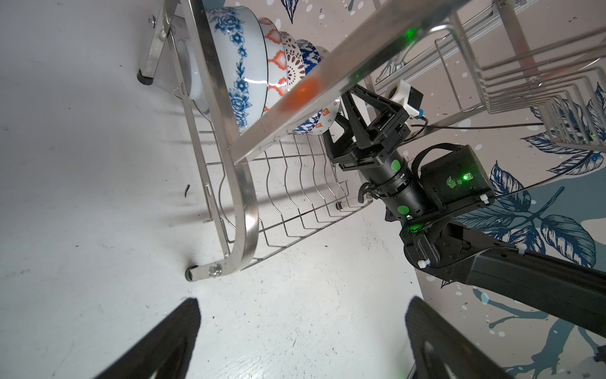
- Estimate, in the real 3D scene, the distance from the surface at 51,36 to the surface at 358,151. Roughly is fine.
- 35cm
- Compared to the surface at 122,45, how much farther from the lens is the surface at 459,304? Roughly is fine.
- 38cm
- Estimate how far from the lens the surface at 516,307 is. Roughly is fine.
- 55cm
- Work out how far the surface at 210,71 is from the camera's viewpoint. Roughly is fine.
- 15cm
